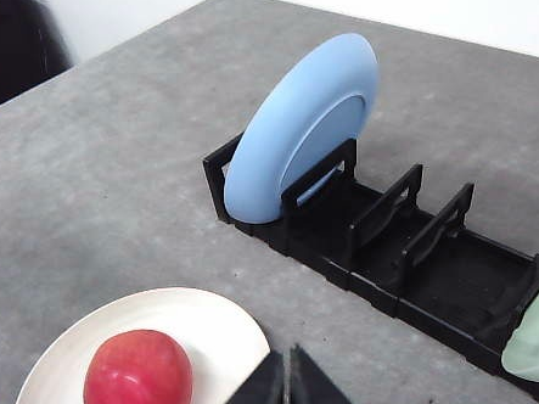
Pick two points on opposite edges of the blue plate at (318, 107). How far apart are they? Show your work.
True size ≈ 18.5 cm
Edge pixels: (225, 204), (373, 52)
Size in the image = sqrt((373 - 225)^2 + (204 - 52)^2) = 212 px
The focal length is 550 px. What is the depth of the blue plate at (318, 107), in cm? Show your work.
Depth = focal length * true size / size in the image = 550 * 18.5 / 212 = 48.0 cm
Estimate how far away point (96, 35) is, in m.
1.571
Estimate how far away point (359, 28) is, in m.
0.893
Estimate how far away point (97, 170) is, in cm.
69.2
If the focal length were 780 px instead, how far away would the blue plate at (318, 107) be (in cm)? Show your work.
Depth = focal length * true size / size in the image = 780 * 18.5 / 212 = 68.1 cm
